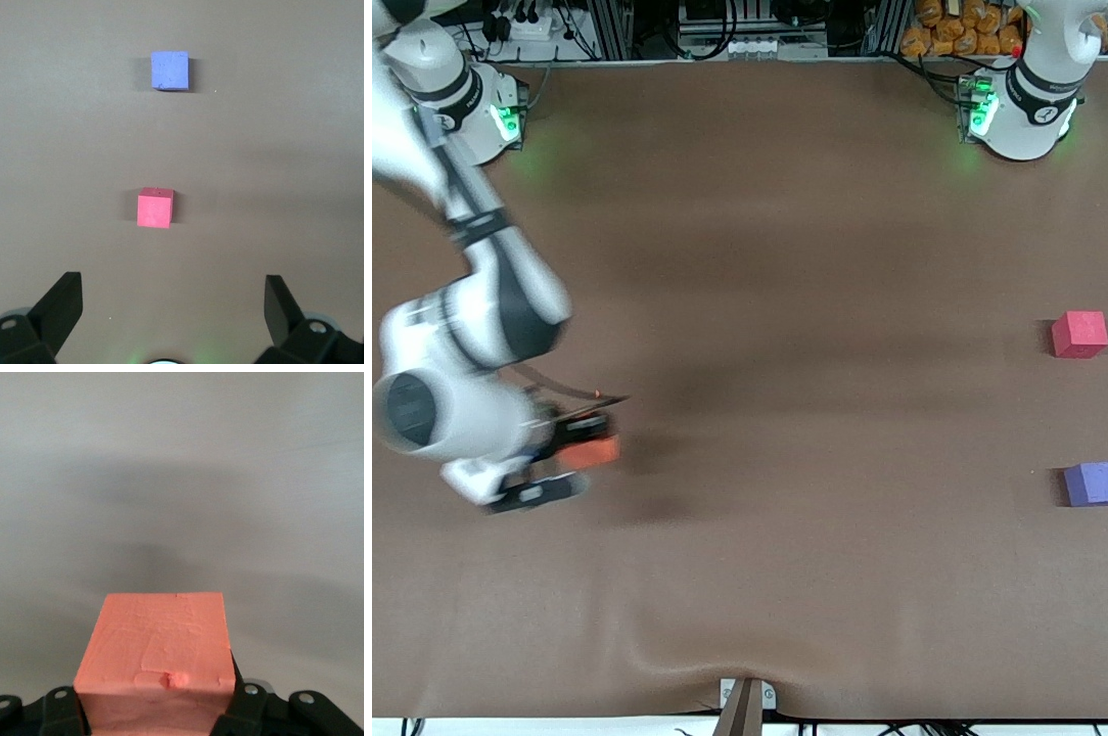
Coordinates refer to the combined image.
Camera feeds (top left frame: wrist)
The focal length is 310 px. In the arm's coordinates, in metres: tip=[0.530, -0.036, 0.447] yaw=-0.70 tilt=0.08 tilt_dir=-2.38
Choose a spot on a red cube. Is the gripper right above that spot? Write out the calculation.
Red cube: at (154, 209)
Spot straight below the gripper: (190, 169)
Error right in the image ≈ -0.065 m
Error up in the image ≈ -0.064 m
Image right, in the arm's axes = (cos(yaw), sin(yaw)) = (cos(-0.70), sin(-0.70)) = (0.765, -0.644)
Image up, in the arm's axes = (-sin(yaw), cos(yaw)) = (0.644, 0.765)
Move = error right × image right + error up × image up = -0.065 × (0.765, -0.644) + (-0.064) × (0.644, 0.765) = (-0.091, -0.007) m
New position = tip + move = (0.530, -0.036) + (-0.091, -0.007) = (0.439, -0.043) m
Length of the move = √((-0.091)² + (-0.007)²) = 0.091 m
Lined up (within 0.02 m)? 0.091 ≥ 0.02, so no
